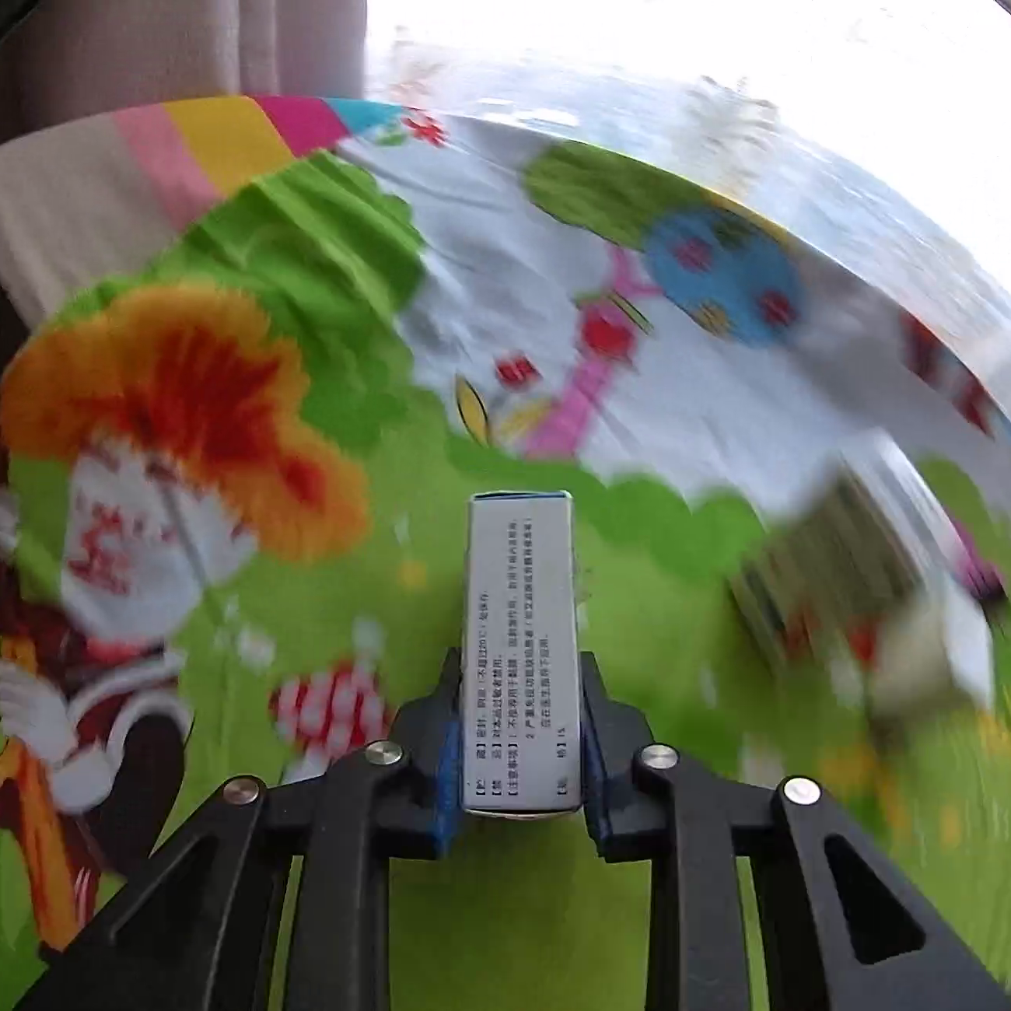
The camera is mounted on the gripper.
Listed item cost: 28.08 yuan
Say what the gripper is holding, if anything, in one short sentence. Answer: The gripper is holding a small, narrow white box with printed Chinese text.
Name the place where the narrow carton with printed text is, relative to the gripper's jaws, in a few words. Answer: between the gripper's jaws
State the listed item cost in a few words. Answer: 28.08 yuan
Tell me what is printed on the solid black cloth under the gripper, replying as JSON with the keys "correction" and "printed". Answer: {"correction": "the cloth is not solid black; it is multicoloured, with a lot of green", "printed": "colourful cartoon pictures"}
